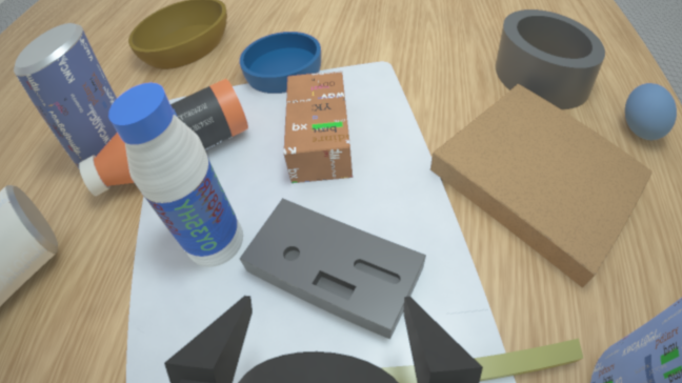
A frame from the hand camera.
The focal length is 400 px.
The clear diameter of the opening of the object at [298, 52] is 2.8 in.
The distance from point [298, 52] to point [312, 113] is 5.3 in.
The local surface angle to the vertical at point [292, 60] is 90 deg.
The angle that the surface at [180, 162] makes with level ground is 71 deg.
